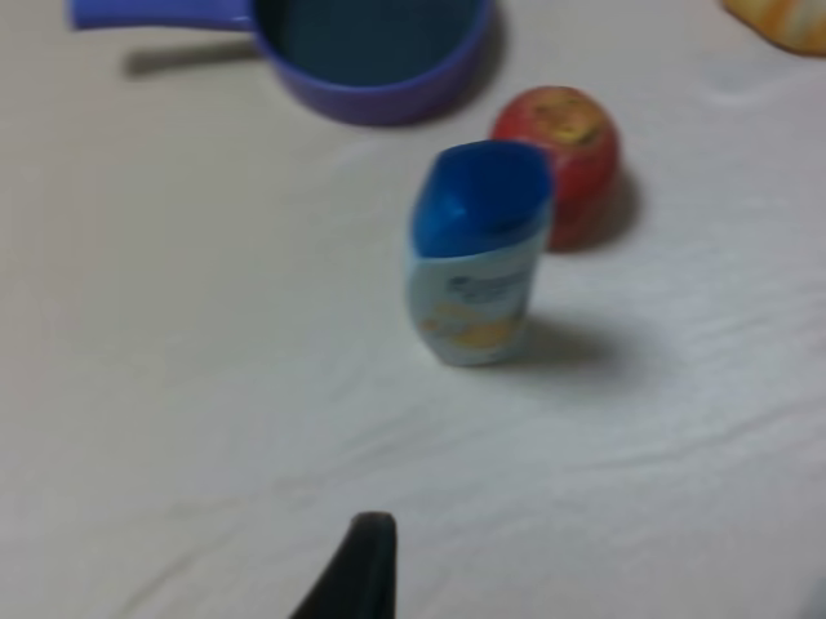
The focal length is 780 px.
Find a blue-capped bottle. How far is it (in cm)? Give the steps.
Location: (478, 252)
Edges: (411, 246), (536, 258)
Apparent size = sqrt((536 - 411)^2 + (258 - 246)^2) = 126 px
Actual size ≈ 4.7 cm
Depth = focal length * actual size / apparent size = 780 * 4.7 / 126 = 29.1 cm
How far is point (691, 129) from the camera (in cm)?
45.1
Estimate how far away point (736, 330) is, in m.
0.41
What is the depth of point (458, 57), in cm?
43.3
